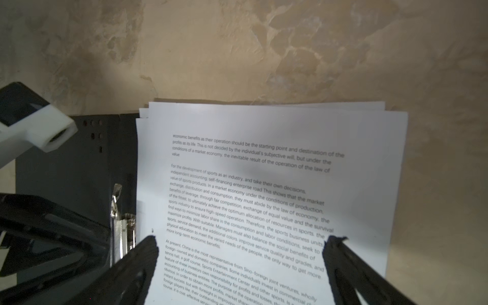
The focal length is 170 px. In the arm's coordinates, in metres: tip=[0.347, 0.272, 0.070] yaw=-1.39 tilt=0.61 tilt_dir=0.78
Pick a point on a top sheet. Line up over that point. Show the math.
Top sheet: at (263, 171)
Going straight down, the gripper lands at: (262, 216)
Offset right in the image ≈ 0.001 m
Offset up in the image ≈ 0.035 m
Image right, in the arm's axes = (cos(yaw), sin(yaw)) = (cos(-1.39), sin(-1.39)) = (0.180, -0.984)
Image up, in the arm's axes = (-sin(yaw), cos(yaw)) = (0.984, 0.180)
Move = offset right × image right + offset up × image up = 0.001 × (0.180, -0.984) + 0.035 × (0.984, 0.180) = (0.035, 0.005) m
Goal = tip + move = (0.347, 0.272) + (0.035, 0.005) = (0.382, 0.277) m
Length of the move = √(0.035² + 0.005²) = 0.035 m
Already lined up (within 0.02 m)? 0.035 ≥ 0.02, so no
